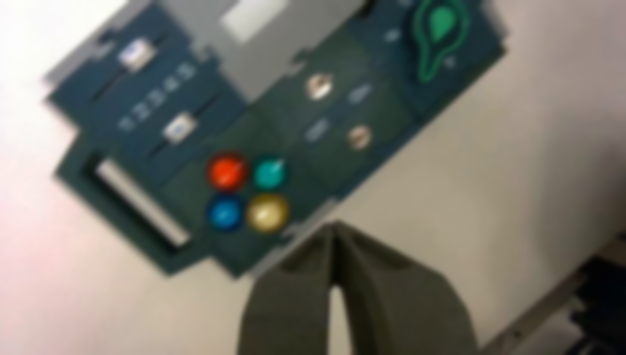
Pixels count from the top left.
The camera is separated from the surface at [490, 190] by 384 mm.
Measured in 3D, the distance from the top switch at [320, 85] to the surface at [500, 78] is 238 mm.
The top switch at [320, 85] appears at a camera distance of 255 mm.
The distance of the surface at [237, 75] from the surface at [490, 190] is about 320 mm.
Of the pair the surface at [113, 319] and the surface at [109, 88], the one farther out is the surface at [113, 319].
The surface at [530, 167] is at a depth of 388 mm.
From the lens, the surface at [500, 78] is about 363 mm away.
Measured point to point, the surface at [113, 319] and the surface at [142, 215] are 109 mm apart.
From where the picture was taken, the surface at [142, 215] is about 263 mm away.
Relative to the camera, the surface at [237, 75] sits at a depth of 245 mm.
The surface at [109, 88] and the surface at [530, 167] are 447 mm apart.
